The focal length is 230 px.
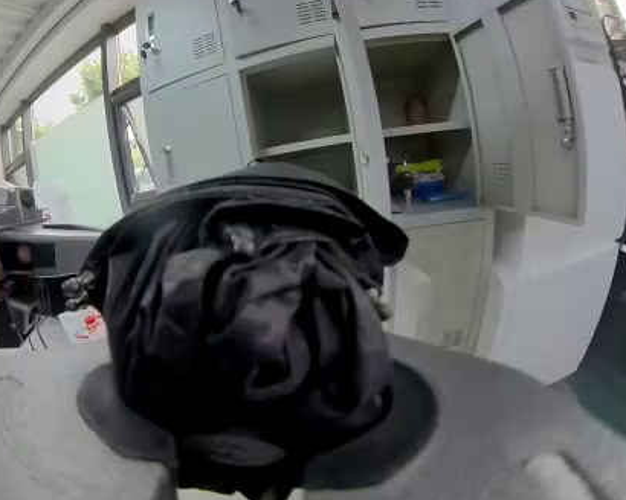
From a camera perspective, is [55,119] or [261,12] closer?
[261,12]

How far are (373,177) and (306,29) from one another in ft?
1.310

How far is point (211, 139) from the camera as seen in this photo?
1.610 feet

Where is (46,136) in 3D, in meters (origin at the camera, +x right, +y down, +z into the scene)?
(-2.558, -1.035, 1.107)

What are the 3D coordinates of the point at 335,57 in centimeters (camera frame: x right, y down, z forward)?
(7.6, -43.3, 42.8)

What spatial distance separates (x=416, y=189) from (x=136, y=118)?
1.676 meters

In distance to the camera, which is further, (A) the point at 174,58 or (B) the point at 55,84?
(B) the point at 55,84

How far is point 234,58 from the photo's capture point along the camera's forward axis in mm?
408

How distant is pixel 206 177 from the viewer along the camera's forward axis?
52.9cm

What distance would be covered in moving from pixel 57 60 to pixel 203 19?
2.122m

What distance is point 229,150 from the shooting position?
1.640 ft

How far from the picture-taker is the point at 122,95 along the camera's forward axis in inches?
37.78

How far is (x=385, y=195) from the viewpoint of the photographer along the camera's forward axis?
11.44 inches

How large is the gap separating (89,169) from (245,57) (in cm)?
186.8

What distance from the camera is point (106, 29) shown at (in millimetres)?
729

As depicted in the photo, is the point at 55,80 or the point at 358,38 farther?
the point at 55,80

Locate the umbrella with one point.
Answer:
(240, 326)

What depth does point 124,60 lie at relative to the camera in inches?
35.85
